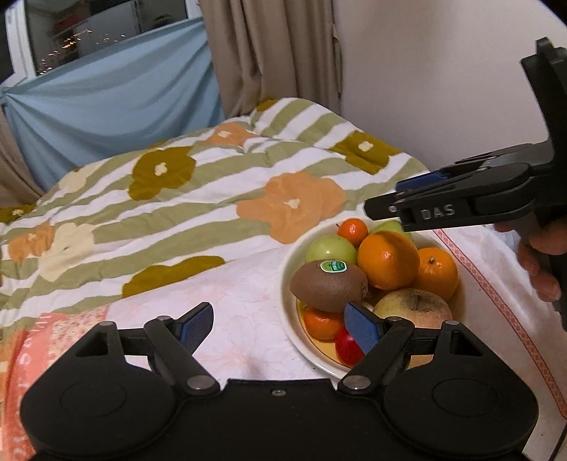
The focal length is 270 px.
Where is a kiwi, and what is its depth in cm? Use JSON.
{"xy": [327, 284], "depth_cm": 20.5}
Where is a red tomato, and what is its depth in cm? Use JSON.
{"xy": [349, 353], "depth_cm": 20.0}
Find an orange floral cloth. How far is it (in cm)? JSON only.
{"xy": [296, 200], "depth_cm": 67.3}
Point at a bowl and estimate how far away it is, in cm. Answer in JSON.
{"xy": [424, 237], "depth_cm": 27.9}
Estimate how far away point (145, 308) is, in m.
0.281
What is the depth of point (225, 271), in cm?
32.3
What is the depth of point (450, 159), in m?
0.809
